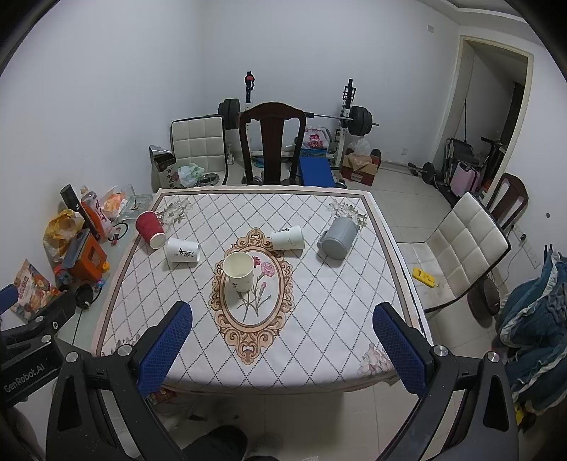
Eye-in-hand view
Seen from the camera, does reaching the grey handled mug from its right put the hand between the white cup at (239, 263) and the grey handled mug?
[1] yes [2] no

2

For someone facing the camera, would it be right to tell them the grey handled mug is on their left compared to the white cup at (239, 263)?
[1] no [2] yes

2

